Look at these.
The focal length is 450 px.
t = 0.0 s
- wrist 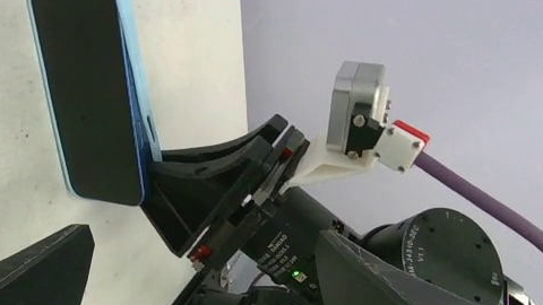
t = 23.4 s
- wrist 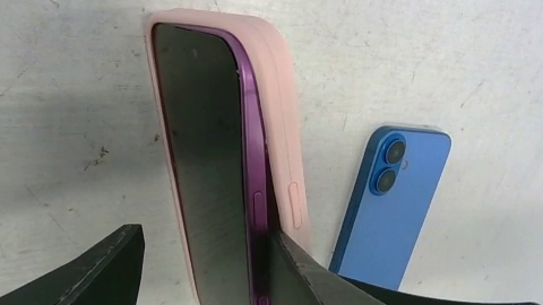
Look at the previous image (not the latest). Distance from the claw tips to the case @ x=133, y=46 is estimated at 6.4 inches.
